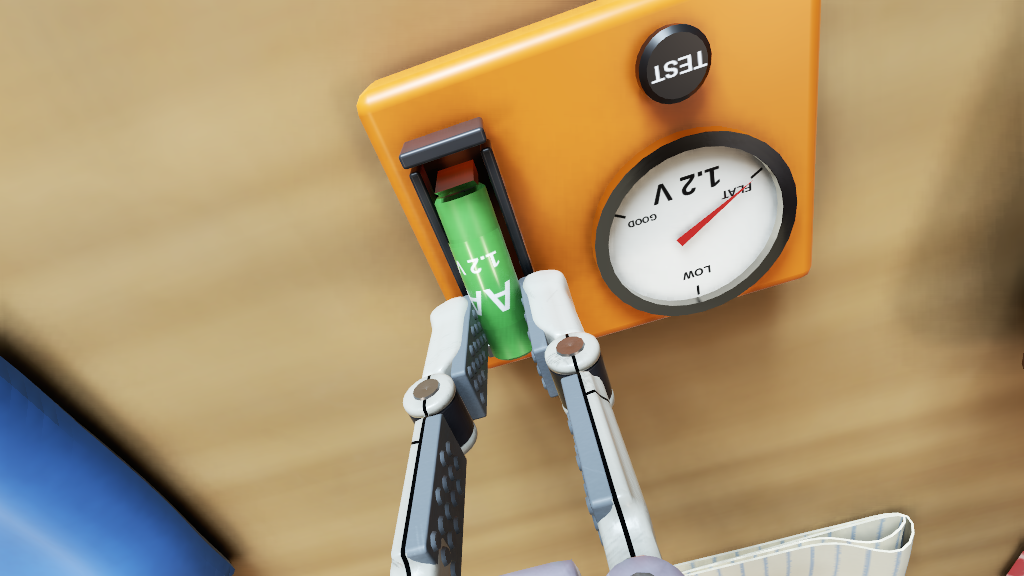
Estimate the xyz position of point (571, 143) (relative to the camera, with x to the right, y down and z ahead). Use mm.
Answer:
(16, -39, 132)

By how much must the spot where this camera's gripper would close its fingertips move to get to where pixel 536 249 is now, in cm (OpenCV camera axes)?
(0.9, -2.5, 1.9)

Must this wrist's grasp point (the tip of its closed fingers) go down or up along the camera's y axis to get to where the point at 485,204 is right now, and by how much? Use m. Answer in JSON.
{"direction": "up", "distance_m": 0.035}

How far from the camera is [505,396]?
214mm

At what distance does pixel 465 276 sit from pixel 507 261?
0.039ft

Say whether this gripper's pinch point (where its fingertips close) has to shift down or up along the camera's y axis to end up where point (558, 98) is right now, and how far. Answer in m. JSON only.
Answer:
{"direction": "up", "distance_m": 0.062}

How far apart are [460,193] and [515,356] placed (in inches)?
1.87

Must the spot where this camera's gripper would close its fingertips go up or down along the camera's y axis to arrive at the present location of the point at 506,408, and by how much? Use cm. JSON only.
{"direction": "down", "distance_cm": 4.1}

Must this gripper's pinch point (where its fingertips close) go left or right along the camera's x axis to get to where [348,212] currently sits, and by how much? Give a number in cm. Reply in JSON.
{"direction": "left", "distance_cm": 5.3}

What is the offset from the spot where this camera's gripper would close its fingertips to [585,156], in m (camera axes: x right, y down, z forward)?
(0.022, -0.050, 0.005)

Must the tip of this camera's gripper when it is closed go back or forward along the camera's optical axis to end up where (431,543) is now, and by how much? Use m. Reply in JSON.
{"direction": "back", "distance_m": 0.052}

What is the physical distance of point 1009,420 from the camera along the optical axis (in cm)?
25.1

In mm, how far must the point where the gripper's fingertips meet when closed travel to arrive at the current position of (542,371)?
21

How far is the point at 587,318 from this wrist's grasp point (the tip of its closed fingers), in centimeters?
4.5

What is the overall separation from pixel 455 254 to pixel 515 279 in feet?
0.058

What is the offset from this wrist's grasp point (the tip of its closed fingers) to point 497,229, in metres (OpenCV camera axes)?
(-0.002, -0.029, -0.001)

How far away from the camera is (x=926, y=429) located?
9.83 inches

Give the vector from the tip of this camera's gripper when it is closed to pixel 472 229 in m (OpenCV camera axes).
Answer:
(-0.008, -0.028, -0.004)

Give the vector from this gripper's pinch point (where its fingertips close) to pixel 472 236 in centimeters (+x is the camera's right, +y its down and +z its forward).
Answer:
(-0.8, -2.7, -0.4)

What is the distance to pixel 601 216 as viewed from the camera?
139mm
